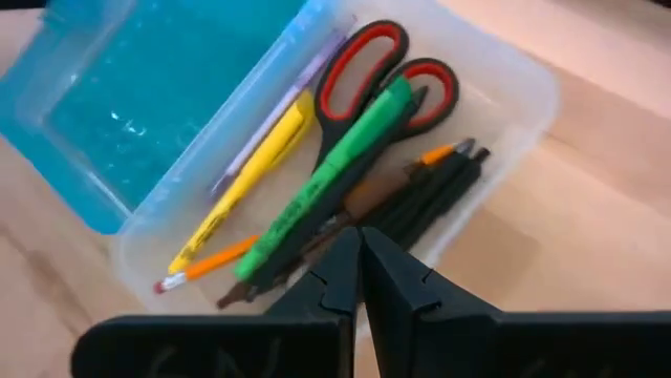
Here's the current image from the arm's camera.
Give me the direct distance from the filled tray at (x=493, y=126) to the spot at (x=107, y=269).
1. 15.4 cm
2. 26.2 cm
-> 2
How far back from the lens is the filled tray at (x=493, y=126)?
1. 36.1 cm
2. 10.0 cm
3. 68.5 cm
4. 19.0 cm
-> 4
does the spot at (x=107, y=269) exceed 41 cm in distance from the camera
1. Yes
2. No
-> 2
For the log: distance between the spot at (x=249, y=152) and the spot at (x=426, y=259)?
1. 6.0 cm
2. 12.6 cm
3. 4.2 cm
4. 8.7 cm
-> 2
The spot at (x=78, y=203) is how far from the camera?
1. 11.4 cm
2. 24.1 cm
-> 2
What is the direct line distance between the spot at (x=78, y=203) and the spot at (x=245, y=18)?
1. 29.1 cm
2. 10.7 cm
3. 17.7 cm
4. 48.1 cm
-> 3
